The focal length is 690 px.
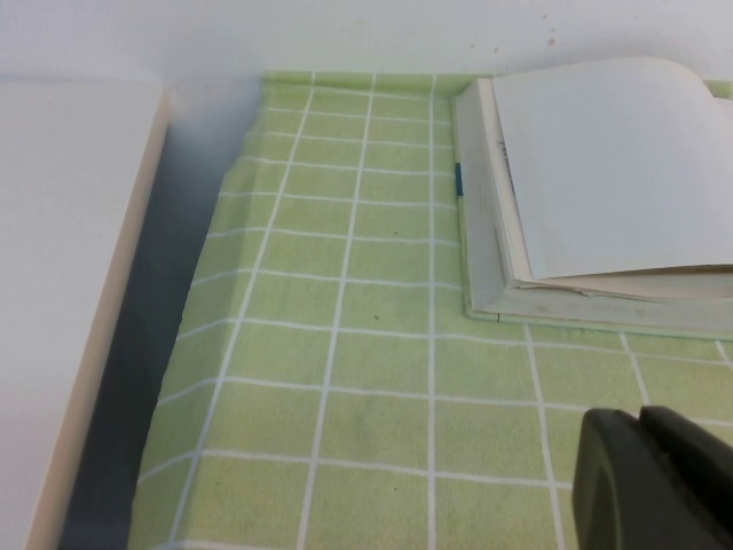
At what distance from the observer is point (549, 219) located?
39.6 centimetres

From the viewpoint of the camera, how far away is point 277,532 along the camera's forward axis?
28.6cm

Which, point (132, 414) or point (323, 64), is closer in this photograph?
point (323, 64)

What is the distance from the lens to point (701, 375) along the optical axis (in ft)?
1.204

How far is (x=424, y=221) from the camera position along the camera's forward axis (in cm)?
45.9

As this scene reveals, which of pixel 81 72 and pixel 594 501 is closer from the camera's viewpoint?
pixel 594 501

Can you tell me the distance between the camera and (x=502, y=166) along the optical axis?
1.475 feet

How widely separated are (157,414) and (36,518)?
0.227 feet

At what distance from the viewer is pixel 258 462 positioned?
312 mm

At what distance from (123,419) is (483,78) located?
1.986ft

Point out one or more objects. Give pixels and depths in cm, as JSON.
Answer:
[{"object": "white board", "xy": [69, 298], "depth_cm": 40.1}, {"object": "book", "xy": [596, 185], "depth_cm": 41.6}]

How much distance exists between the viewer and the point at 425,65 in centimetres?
58.6

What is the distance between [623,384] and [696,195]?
12.3cm

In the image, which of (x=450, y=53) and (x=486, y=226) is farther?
(x=450, y=53)

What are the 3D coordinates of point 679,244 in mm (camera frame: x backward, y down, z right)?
(-365, -21, 166)

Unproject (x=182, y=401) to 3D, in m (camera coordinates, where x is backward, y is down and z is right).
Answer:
(-0.342, 0.058, -0.088)

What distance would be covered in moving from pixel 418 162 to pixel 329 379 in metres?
0.223

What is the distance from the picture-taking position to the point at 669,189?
40.3 centimetres
